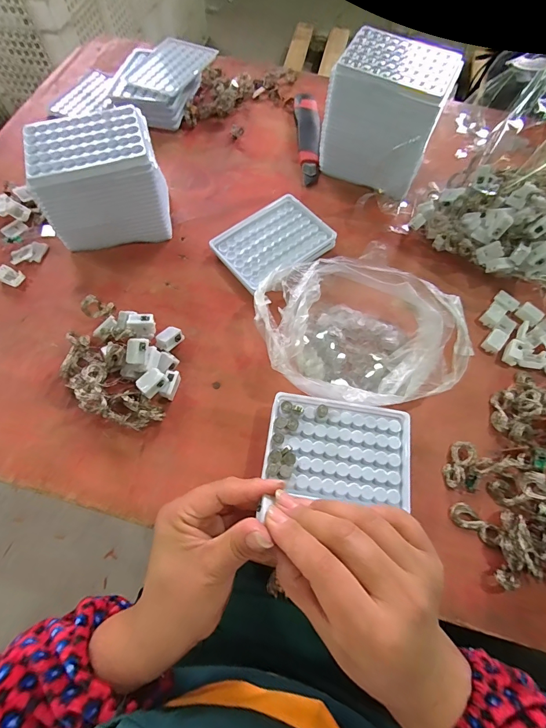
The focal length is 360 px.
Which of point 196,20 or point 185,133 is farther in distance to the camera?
point 196,20

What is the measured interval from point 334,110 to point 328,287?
21.5cm

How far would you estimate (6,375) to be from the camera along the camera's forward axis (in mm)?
388

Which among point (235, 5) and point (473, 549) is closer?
point (473, 549)

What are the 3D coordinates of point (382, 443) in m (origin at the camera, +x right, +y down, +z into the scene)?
(0.102, 0.074, 0.339)

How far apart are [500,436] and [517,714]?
0.232 meters

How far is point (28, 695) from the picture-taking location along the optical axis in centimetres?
22.9

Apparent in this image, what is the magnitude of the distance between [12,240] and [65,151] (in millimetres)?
136

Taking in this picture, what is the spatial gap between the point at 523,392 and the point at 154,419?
0.388 metres

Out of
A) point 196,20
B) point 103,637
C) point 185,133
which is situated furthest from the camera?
point 196,20

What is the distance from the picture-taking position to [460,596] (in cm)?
31.7

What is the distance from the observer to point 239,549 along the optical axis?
224 mm

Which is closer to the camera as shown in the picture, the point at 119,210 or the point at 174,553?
the point at 174,553

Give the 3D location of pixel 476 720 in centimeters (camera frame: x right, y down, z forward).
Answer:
(11.2, 19.7, 20.1)

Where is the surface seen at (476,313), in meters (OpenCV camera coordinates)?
(0.244, -0.061, 0.436)

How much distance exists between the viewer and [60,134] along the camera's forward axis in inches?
15.58

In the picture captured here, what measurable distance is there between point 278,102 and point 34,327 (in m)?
0.497

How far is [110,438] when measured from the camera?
0.363 meters

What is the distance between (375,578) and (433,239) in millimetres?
415

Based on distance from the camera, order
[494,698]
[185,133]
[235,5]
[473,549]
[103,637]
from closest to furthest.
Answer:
[494,698] < [103,637] < [473,549] < [185,133] < [235,5]

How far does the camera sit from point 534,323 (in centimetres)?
42.2

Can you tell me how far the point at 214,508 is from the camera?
250 mm

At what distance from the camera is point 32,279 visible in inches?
17.18
